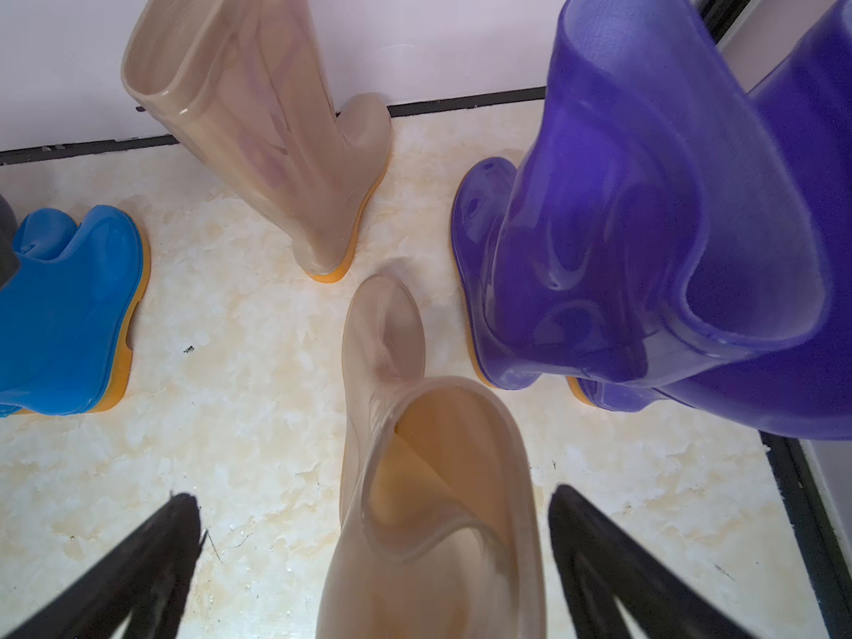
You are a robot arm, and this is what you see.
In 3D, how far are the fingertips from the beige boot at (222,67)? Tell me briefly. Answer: Approximately 8.3 inches.
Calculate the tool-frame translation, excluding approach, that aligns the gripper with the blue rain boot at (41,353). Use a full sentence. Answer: Move the gripper 12.0 inches to the left and 3.7 inches down.
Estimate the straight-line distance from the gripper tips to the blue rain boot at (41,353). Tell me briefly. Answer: About 15.0 inches.
